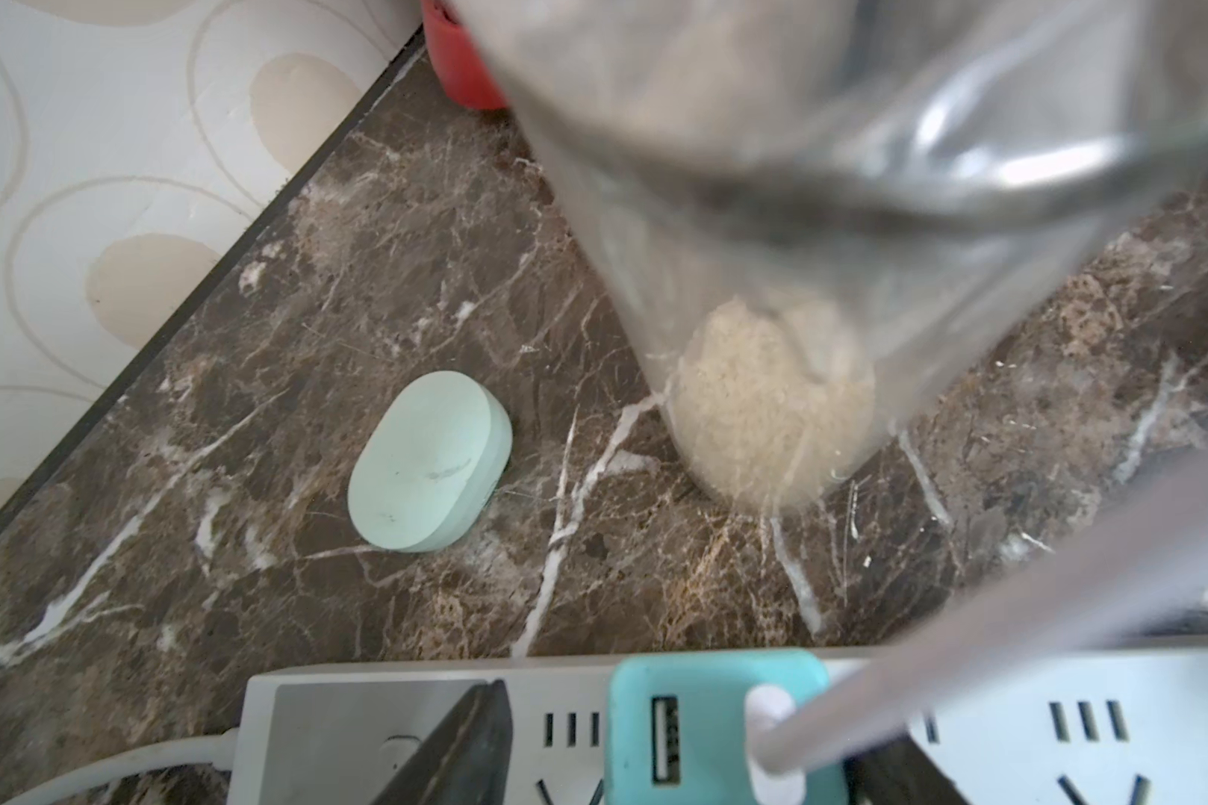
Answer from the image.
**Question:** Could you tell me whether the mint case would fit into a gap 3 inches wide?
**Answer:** Yes.

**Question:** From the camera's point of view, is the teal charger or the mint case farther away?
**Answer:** The mint case.

